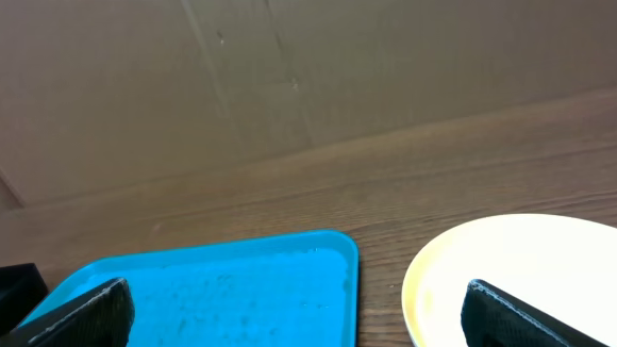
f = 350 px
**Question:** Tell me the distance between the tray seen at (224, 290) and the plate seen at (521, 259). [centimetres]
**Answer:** 28.7

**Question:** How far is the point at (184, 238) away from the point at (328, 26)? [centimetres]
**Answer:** 39.7

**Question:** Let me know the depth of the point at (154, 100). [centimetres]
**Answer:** 66.9

